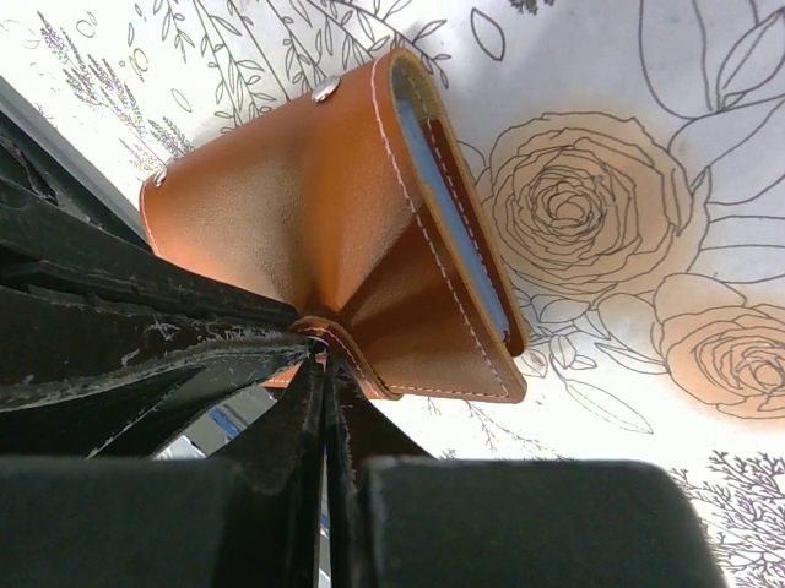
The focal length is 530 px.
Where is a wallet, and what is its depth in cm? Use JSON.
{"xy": [318, 211], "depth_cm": 11.5}
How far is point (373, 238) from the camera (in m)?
0.109
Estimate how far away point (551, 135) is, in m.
0.093
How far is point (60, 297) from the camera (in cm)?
8.2
